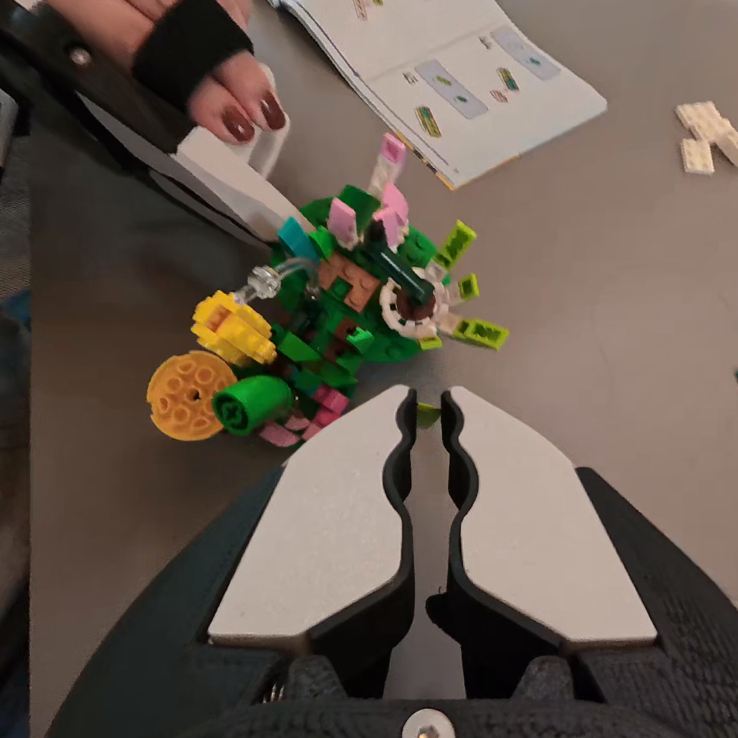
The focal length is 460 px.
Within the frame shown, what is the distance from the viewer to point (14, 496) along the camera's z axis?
26.6 centimetres

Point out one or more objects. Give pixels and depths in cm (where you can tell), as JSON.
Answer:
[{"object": "lego model", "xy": [342, 312]}, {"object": "grey table", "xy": [626, 288], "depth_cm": 22.7}, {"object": "open instruction booklet", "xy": [419, 52], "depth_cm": 31.8}]

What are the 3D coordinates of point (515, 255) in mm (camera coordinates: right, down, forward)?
(81, -57, 242)

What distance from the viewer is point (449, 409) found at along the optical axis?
0.118 metres

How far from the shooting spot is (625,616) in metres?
0.058

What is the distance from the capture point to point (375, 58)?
0.315m

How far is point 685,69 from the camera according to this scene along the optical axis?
0.307m

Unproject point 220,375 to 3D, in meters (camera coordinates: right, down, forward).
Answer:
(-0.049, 0.005, 0.172)

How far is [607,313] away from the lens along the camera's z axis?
22.1cm

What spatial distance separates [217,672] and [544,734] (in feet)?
0.136

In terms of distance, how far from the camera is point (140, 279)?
249 millimetres

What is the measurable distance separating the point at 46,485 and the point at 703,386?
290 mm

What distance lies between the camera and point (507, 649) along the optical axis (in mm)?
63

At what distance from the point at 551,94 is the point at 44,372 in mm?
322
